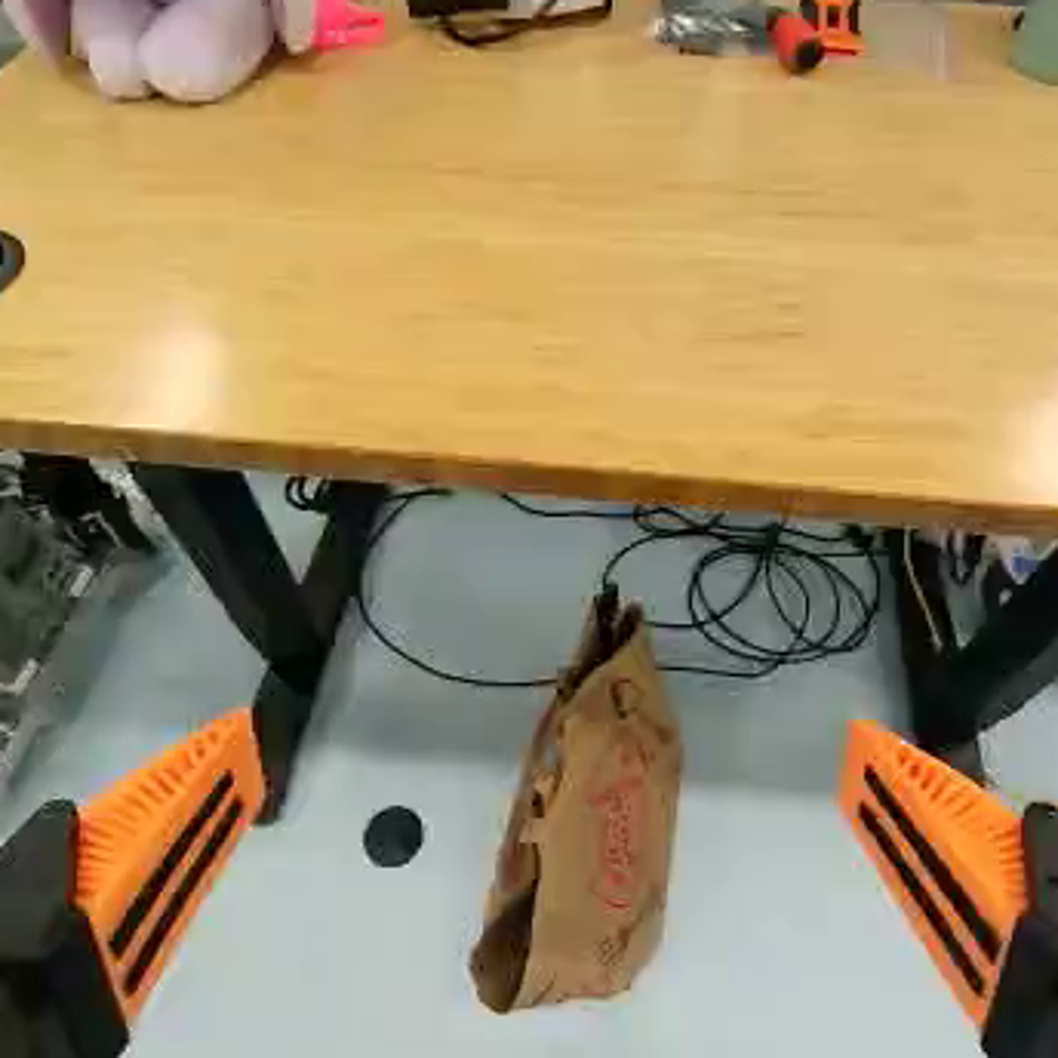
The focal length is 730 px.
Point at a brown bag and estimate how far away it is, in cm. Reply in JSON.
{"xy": [588, 831], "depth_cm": 69.1}
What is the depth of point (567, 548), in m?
1.20
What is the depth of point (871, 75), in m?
0.57
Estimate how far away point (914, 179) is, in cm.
47.4
